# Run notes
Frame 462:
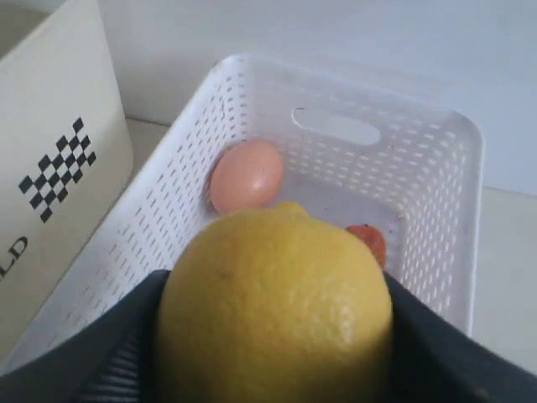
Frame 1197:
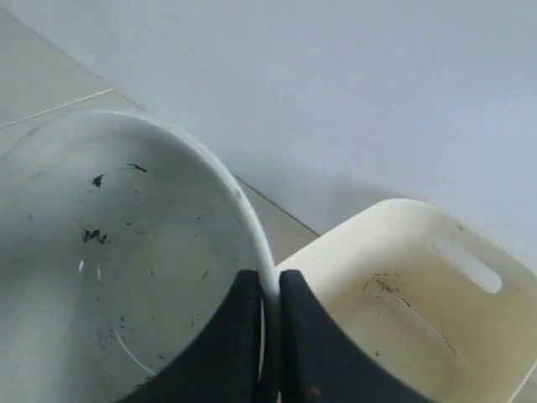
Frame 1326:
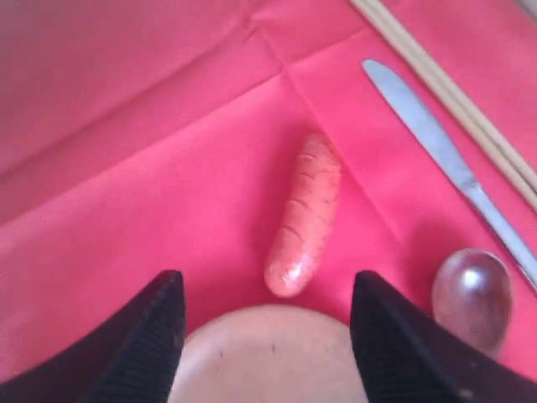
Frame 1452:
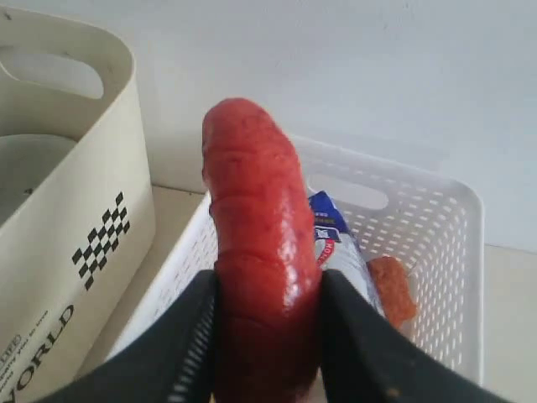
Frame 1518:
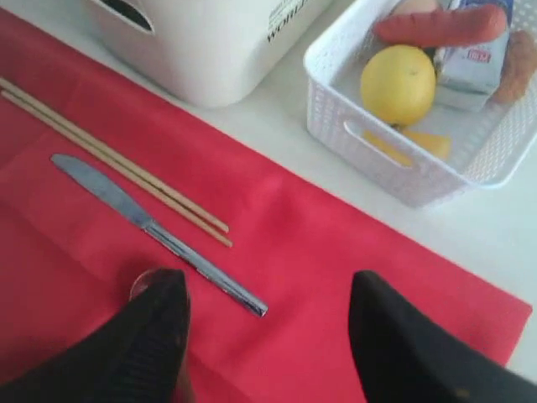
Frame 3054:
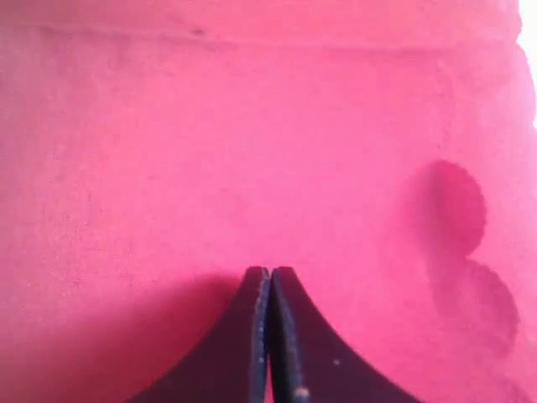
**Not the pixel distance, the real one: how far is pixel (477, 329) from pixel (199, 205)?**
~3.9 in

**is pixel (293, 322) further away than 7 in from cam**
No

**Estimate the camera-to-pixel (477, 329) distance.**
~5.4 in

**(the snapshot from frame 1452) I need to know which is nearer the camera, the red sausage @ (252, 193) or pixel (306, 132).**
The red sausage @ (252, 193)

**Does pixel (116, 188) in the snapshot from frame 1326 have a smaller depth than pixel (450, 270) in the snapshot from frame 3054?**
No

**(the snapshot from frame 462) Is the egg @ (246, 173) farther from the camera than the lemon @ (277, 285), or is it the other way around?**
The egg

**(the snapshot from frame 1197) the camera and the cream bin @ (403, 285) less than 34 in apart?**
Yes

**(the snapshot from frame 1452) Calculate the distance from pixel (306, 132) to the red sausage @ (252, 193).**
~7.2 in

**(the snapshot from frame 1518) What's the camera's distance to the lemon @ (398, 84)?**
~12.0 in

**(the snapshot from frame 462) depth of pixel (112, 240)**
~6.8 in

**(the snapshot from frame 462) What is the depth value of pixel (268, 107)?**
~10.1 in

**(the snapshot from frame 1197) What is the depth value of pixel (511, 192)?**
~14.2 in

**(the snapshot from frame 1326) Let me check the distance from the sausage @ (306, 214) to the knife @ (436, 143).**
~3.7 in

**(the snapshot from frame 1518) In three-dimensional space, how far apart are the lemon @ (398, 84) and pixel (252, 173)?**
~5.1 in

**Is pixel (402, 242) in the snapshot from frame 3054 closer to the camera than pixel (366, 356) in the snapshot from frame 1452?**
No

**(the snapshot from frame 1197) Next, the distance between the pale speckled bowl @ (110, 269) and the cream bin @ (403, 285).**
~15.6 in

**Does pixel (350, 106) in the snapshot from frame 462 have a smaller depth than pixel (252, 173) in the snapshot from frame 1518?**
Yes

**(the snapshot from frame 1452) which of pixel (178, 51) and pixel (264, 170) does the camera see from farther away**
Pixel (178, 51)

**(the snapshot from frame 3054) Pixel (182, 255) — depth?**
~4.8 in

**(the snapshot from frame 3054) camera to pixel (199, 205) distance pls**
~5.0 in

